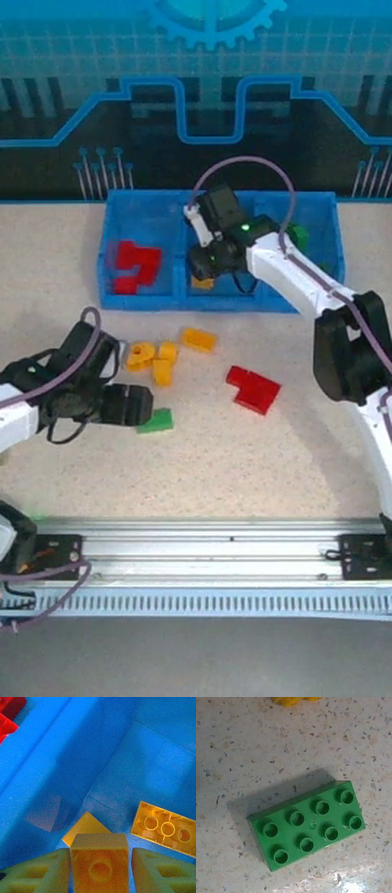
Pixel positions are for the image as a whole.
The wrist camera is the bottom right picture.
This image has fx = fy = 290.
The green lego at (306, 826) less wide than 2 inches? Yep.
What is the distance between the camera and the green lego at (306, 826)? Reply in plain English. Measured from the camera, the green lego at (306, 826) is 6 inches away.
